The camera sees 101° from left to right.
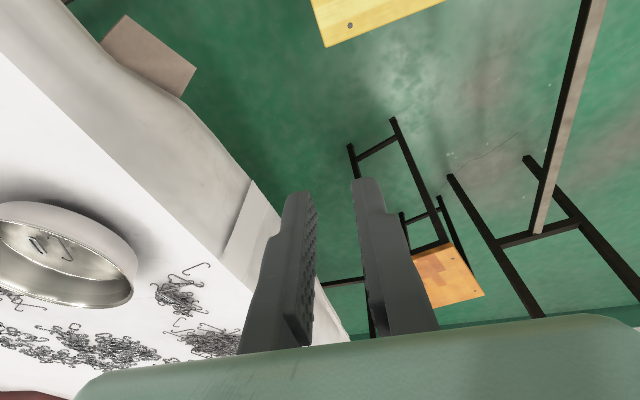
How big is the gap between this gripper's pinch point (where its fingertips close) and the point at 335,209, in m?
1.15

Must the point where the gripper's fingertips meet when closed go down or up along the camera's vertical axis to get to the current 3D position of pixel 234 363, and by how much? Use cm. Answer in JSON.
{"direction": "down", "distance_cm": 3.7}

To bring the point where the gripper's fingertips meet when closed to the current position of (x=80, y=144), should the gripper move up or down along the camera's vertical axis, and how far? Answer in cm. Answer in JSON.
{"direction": "up", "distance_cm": 3.1}

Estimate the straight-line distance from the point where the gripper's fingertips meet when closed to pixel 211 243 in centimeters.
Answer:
21.5

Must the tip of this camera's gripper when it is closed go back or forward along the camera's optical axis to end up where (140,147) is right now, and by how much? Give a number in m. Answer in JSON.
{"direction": "forward", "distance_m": 0.101}

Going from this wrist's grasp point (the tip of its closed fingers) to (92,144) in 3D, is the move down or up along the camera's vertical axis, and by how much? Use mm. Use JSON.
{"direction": "up", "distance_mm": 31}

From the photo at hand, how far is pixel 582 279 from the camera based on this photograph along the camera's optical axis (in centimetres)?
162.5

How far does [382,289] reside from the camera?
6.3 centimetres

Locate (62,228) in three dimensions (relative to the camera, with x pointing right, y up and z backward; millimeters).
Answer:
(-213, -24, -219)

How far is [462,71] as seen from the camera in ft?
2.77

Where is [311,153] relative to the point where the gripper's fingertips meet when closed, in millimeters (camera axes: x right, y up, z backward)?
(-41, 177, -934)

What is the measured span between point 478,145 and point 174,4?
1113 mm

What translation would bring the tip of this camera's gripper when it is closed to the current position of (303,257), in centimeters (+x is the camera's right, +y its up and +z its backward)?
(-1.2, -2.9, 5.1)

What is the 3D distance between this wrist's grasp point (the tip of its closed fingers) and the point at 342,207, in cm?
114.0

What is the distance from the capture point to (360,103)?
924 millimetres

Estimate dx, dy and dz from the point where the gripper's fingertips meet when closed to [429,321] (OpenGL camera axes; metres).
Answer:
(0.016, -0.036, 0.080)

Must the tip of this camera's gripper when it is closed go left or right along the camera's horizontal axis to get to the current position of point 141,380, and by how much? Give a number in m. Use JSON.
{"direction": "left", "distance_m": 0.036}

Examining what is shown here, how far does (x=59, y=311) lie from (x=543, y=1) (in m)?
1.27

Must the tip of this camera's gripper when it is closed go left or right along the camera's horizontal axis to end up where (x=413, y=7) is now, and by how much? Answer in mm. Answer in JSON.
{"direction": "right", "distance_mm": 125}

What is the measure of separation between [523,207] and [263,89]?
125.9 cm
